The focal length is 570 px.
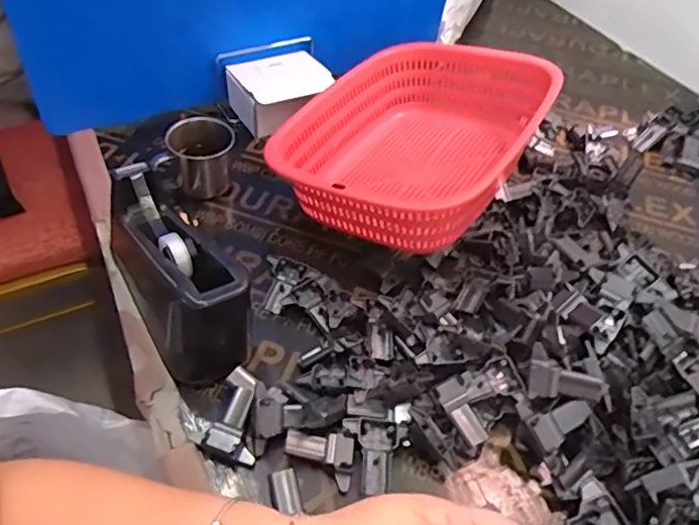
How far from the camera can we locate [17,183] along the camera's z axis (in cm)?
107.2

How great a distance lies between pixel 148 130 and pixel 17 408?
0.373m

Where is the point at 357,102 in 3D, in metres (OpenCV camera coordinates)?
(0.010, -0.207, 0.746)

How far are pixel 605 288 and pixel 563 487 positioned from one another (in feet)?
0.606

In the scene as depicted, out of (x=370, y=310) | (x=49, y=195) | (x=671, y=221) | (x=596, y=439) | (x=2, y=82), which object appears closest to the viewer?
(x=596, y=439)

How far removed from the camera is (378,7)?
830 millimetres

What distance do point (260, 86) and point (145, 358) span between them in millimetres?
464

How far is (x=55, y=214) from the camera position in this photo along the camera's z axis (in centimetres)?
103.7

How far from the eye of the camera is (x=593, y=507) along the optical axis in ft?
1.524

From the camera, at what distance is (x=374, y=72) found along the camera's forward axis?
76.1cm

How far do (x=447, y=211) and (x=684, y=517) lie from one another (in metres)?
0.305

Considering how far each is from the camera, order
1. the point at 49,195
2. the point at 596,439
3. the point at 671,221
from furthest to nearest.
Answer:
1. the point at 49,195
2. the point at 671,221
3. the point at 596,439

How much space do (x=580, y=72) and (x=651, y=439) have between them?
0.667 meters

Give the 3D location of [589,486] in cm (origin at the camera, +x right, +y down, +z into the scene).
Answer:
(19.2, 18.0, 47.4)

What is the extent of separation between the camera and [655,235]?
0.712 meters

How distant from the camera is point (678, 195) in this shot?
76.9 centimetres

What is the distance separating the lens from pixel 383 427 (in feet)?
1.614

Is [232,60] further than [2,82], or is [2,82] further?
[2,82]

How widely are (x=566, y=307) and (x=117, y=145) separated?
578mm

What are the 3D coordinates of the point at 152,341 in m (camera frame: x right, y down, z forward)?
(-0.189, 0.076, 0.540)

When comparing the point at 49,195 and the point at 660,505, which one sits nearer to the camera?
the point at 660,505

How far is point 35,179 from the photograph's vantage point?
108.5cm
